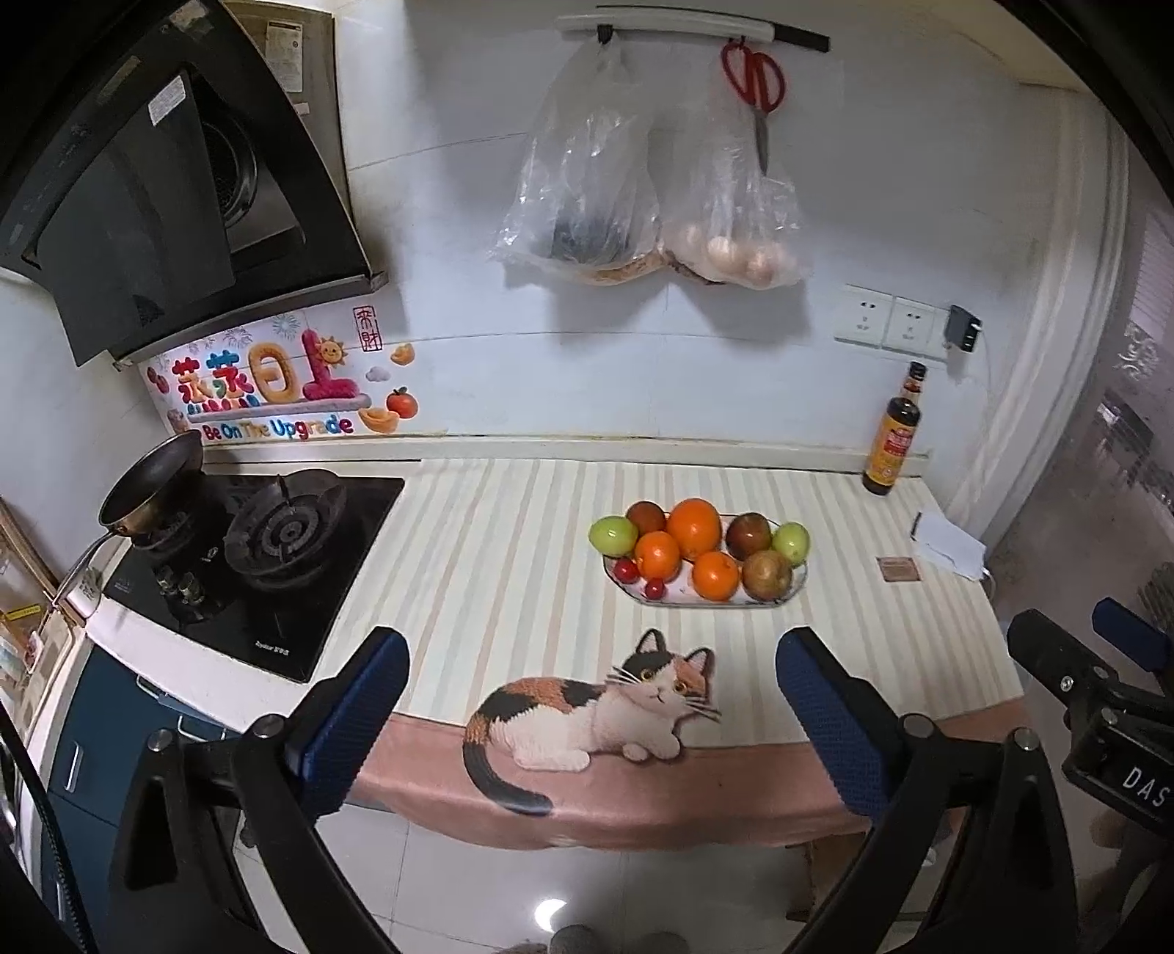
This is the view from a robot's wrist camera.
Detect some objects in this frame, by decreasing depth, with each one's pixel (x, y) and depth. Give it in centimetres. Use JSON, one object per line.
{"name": "small red fruit", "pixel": [399, 401], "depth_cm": 74.3}
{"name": "brown sauce bottle", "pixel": [894, 439], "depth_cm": 62.7}
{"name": "orange fruit", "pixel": [648, 516], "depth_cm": 59.8}
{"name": "fruit plate", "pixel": [679, 592], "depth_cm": 56.7}
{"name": "orange fruit", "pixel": [695, 524], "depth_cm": 56.6}
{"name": "green fruit", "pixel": [617, 536], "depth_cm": 56.3}
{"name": "small red fruit", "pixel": [625, 570], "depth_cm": 55.9}
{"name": "black gas stove", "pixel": [257, 571], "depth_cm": 55.6}
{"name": "orange fruit", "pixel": [657, 553], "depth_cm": 54.8}
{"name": "green fruit", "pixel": [792, 539], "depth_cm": 54.7}
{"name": "orange fruit", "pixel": [715, 575], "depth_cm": 52.7}
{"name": "brown kiwi fruit", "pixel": [767, 574], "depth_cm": 51.2}
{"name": "clear plastic bag", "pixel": [726, 221], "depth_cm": 41.7}
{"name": "clear plastic bag", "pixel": [585, 208], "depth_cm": 41.3}

